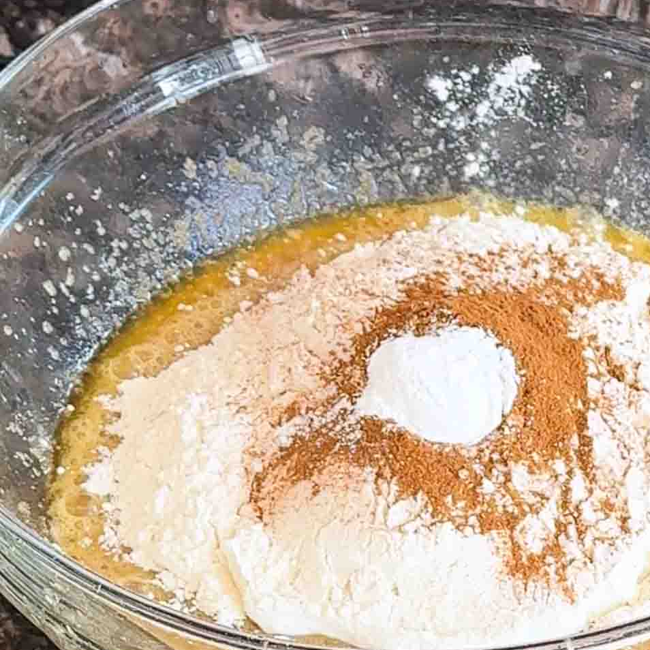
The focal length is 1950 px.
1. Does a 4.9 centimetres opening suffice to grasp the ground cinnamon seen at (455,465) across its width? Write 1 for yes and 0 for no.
0
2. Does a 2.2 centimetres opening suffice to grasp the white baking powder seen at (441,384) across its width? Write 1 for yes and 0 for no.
0
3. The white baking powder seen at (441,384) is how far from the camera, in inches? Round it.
Somewhere near 18 inches.
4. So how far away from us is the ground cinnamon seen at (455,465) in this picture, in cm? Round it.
Close to 45 centimetres.
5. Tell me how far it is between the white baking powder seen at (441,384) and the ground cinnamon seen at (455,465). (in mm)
Close to 20 millimetres.
